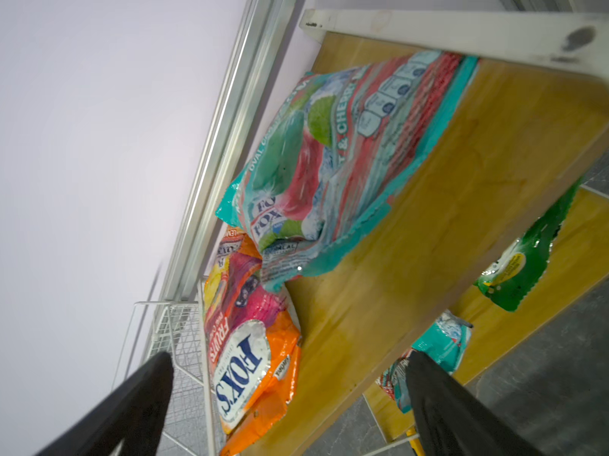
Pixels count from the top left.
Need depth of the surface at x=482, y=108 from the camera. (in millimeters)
105 millimeters
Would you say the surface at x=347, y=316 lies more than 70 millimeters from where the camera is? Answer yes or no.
Yes
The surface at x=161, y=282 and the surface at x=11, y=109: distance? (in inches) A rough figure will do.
8 inches
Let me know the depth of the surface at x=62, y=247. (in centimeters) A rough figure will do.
25 centimeters
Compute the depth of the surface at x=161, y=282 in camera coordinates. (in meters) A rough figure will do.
0.32 meters
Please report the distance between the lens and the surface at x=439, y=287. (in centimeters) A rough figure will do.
11 centimeters
